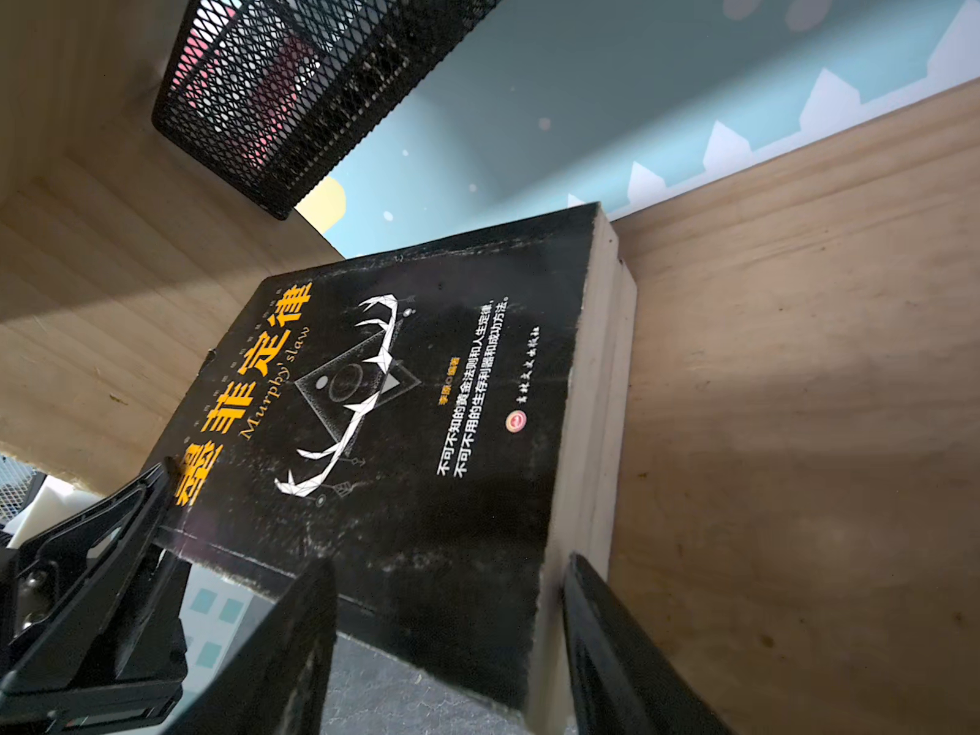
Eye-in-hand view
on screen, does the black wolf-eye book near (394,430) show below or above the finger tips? above
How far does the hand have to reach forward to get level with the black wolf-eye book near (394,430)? 1.6 in
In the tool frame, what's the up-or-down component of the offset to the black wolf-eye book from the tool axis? up by 0.4 in
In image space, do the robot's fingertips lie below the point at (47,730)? no
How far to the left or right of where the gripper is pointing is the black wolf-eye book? left by 0.6 in
